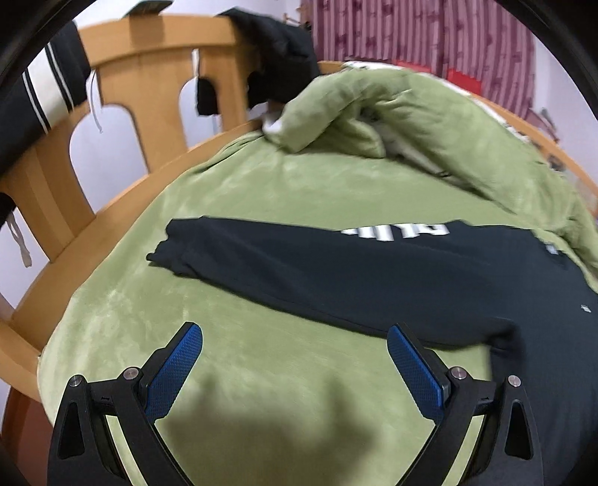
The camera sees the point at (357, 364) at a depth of 18.5cm.
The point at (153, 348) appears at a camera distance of 18.4cm.
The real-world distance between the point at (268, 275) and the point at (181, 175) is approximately 32.7cm.
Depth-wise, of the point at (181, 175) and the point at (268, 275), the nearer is the point at (268, 275).
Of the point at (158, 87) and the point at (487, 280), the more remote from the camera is the point at (158, 87).
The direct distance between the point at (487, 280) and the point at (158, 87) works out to 63.5cm.
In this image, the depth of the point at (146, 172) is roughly 37.5cm.
